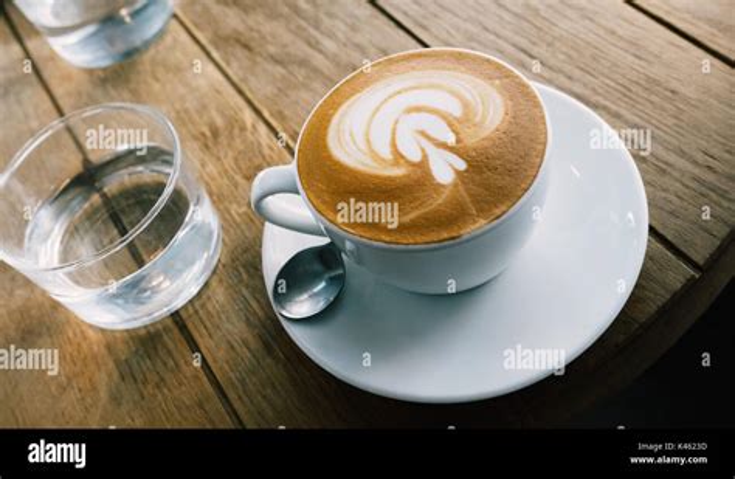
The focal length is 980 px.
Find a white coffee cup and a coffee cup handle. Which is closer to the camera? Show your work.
White coffee cup: pixel (413, 259), depth: about 36.0 cm
Coffee cup handle: pixel (278, 205), depth: about 40.0 cm
Comparison: 36.0 < 40.0
Closer to the camera: white coffee cup
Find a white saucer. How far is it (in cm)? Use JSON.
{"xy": [501, 307], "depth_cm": 38.1}
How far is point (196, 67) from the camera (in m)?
0.519
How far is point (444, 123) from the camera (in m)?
0.388
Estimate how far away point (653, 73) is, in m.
0.438
